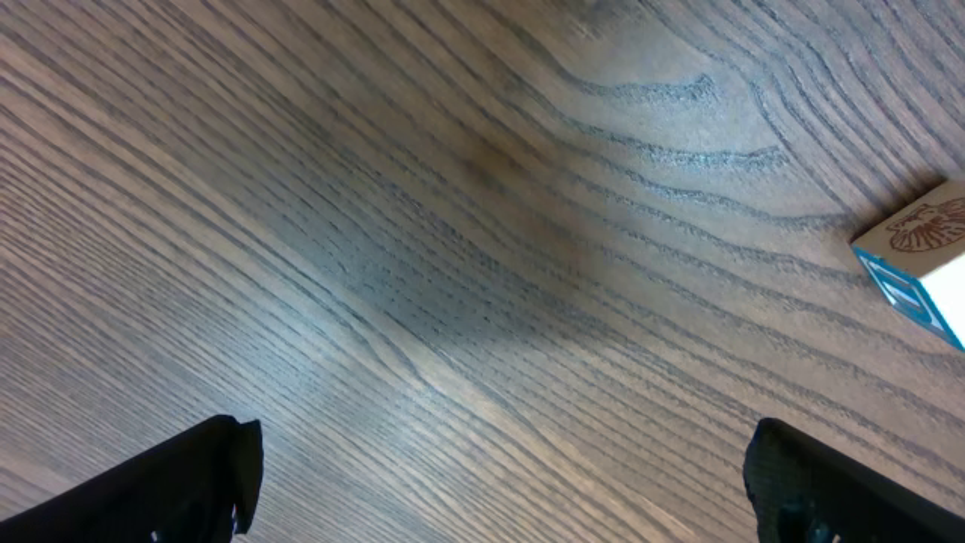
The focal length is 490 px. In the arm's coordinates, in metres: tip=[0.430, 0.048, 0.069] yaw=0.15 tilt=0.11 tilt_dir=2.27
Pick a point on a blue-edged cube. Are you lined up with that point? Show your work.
Blue-edged cube: pixel (909, 251)
Where the gripper would land: (493, 294)
Error right in the image ≈ 0.111 m
Error up in the image ≈ 0.027 m
Image right, in the arm's axes = (cos(yaw), sin(yaw)) = (cos(0.15), sin(0.15)) = (0.989, 0.149)
Image up, in the arm's axes = (-sin(yaw), cos(yaw)) = (-0.149, 0.989)
Move = error right × image right + error up × image up = 0.111 × (0.989, 0.149) + 0.027 × (-0.149, 0.989) = (0.106, 0.043) m
New position = tip + move = (0.430, 0.048) + (0.106, 0.043) = (0.536, 0.091) m
Distance to move = √(0.106² + 0.043²) = 0.114 m
Lined up (within 0.02 m)? 0.114 ≥ 0.02, so no
